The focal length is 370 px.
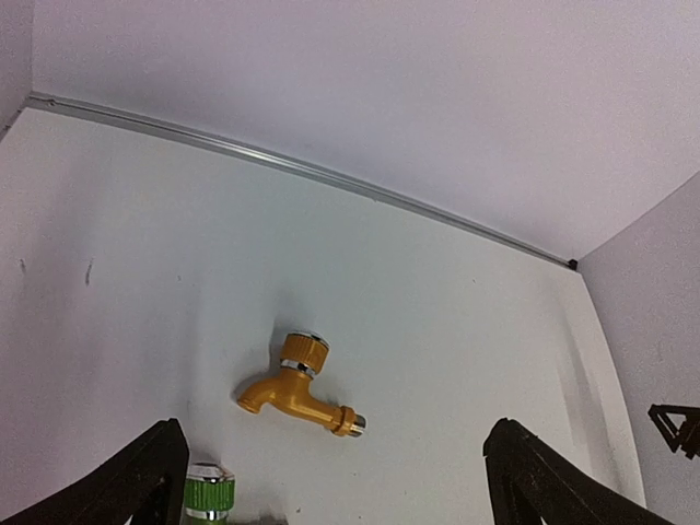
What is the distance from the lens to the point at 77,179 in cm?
30.1

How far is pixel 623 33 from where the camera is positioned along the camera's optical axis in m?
0.336

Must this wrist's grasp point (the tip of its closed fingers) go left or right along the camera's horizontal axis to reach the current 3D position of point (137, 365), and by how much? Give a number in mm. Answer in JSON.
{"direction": "left", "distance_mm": 159}

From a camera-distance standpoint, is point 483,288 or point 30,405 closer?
point 30,405

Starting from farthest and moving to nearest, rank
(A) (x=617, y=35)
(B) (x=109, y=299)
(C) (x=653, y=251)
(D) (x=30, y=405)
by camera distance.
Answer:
(C) (x=653, y=251) → (A) (x=617, y=35) → (B) (x=109, y=299) → (D) (x=30, y=405)

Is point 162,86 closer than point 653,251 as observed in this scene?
Yes

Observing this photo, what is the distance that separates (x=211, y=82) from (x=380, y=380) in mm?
380

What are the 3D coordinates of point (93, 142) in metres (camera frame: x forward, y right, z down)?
(0.333, -0.270, -0.124)

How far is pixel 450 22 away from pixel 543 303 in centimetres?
50.1

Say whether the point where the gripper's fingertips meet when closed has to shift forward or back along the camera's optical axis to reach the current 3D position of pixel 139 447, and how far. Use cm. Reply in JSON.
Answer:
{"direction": "back", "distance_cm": 1.9}

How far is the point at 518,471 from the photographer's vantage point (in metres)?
0.079

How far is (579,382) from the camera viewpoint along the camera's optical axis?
547mm

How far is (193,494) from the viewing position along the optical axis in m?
0.198

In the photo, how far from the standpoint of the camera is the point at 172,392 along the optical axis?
25.6 cm

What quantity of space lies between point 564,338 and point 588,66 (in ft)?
1.533

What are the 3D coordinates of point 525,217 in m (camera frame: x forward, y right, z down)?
(0.665, 0.361, -0.076)

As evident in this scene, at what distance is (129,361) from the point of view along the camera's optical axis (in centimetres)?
25.1

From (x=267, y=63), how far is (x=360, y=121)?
143 millimetres

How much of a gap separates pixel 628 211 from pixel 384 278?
26.27 inches

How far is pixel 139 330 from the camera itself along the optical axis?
0.268 m

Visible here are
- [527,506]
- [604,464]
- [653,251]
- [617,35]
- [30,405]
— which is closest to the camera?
[527,506]

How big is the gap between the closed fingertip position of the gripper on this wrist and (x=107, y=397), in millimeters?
226

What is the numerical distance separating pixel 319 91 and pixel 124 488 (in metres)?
0.434

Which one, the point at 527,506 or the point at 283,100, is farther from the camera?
the point at 283,100

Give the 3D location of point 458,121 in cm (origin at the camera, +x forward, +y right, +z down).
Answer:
(47.1, 16.2, -18.3)

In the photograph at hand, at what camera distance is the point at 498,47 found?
0.375 metres

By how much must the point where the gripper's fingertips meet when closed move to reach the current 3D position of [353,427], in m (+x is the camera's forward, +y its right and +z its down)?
(0.200, 0.011, 0.094)
